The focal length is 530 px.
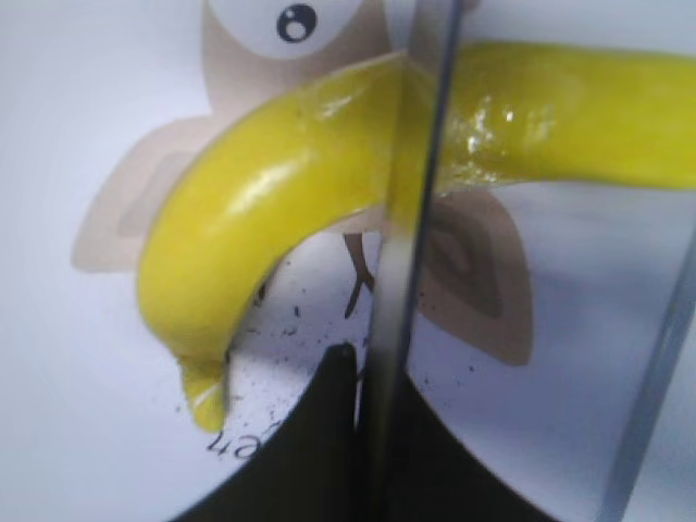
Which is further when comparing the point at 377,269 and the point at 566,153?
the point at 377,269

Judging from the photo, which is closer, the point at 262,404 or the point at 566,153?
the point at 566,153

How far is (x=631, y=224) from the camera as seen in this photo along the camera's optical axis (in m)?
0.166

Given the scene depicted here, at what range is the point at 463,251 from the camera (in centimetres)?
16.9

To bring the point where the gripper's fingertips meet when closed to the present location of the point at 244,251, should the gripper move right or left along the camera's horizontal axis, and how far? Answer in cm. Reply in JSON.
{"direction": "left", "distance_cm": 3.0}

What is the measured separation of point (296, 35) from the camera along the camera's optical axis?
0.157m

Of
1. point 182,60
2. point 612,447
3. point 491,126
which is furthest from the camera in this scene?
point 612,447

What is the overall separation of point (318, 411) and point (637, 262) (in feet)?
0.413

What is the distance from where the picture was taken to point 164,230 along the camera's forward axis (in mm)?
142

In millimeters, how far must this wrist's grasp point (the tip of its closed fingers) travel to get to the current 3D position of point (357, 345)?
56

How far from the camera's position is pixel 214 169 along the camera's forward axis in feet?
0.457

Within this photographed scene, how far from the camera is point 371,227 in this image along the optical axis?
165mm

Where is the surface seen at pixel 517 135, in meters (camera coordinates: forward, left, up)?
(0.135, -0.042, 0.028)

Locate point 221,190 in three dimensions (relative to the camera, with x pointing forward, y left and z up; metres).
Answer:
(0.137, 0.033, 0.014)

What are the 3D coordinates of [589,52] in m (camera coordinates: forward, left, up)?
(0.135, -0.060, 0.048)

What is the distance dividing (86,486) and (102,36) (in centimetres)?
15.3

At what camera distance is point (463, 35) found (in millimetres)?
158

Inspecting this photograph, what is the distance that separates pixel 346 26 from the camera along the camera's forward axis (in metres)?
0.156

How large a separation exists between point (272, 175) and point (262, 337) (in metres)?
0.065

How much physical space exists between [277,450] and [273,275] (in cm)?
9.8

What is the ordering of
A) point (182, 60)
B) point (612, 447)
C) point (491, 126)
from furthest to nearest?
point (612, 447), point (182, 60), point (491, 126)

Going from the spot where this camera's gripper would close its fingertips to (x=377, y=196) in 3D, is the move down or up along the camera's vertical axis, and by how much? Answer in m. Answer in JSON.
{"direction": "up", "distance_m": 0.045}

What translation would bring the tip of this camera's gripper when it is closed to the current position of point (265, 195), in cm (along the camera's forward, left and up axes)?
(1.6, 2.4, 4.5)

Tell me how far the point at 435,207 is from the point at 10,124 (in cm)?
13.4

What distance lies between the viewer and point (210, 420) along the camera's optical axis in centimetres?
17.5

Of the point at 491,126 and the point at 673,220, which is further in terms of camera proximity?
the point at 673,220
